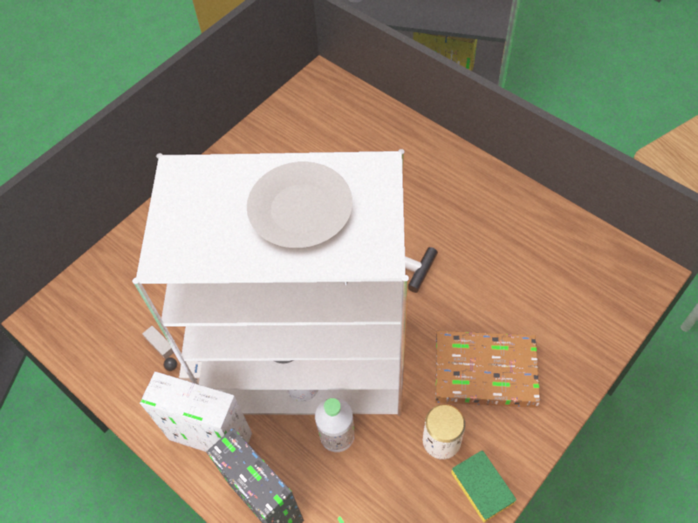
In this picture, how far from the camera is the can at (443, 431)? Round it. Say it as you would aloud.
four feet

whether the box at (254, 480) is farther from the viewer than the block at (158, 342)
True or false?
false

Of the spot at (489, 498) and the spot at (457, 203), which is a longer way from the camera?
the spot at (457, 203)

Compare the spot at (215, 148) with the spot at (226, 221): which one is closer to the camera?
the spot at (226, 221)

Is it the case that the spot at (301, 506) lies farther from the camera than the spot at (248, 485)? True or false?
true

